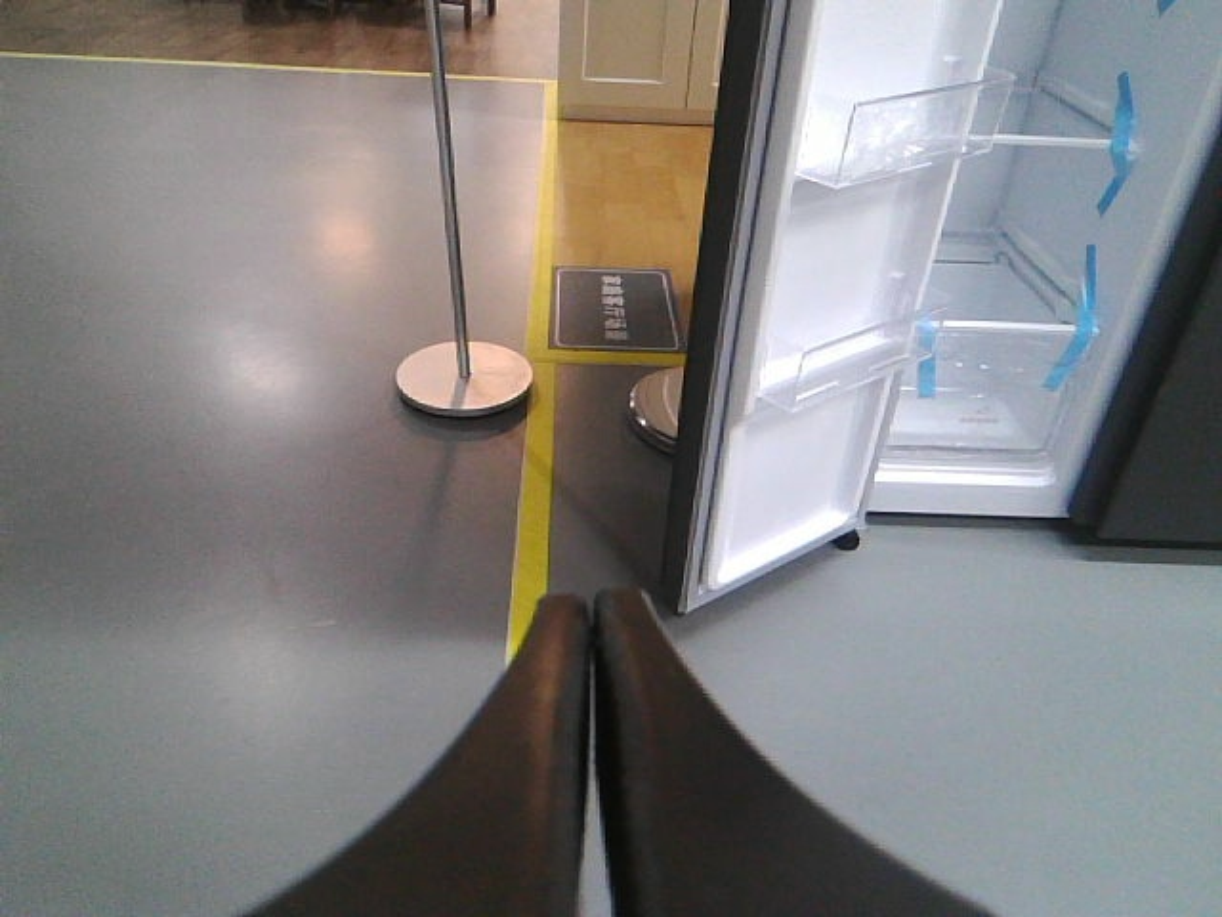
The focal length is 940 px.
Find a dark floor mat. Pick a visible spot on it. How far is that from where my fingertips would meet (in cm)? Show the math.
Where the fingertips would meet: pixel (589, 654), depth ≈ 12.0 cm
Dark floor mat: pixel (615, 310), depth ≈ 222.4 cm
Ahead = object depth - fingertip depth = 222.4 - 12.0 = 210.4 cm
Right of the fingertips ≈ 6.6 cm
Down from the fingertips ≈ -28.6 cm
Straight-line distance = √(ahead² + right² + down²) = √(210.4² + 6.6² + (-28.6)²) = 212.4 cm
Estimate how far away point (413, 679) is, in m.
1.262
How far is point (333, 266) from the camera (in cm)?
236.0
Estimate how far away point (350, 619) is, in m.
1.349
